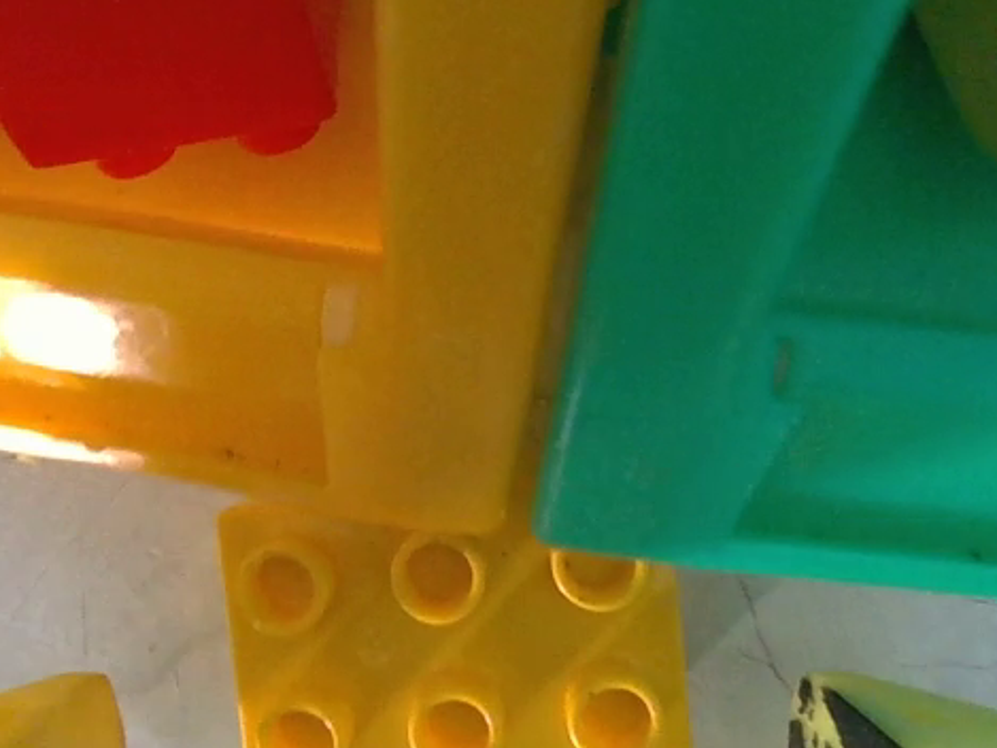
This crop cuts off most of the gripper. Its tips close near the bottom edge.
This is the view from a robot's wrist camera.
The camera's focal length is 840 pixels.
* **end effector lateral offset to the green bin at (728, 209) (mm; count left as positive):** -13
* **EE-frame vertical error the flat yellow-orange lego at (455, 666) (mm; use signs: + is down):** -11
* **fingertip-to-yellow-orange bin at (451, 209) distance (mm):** 66
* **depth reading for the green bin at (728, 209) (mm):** 42
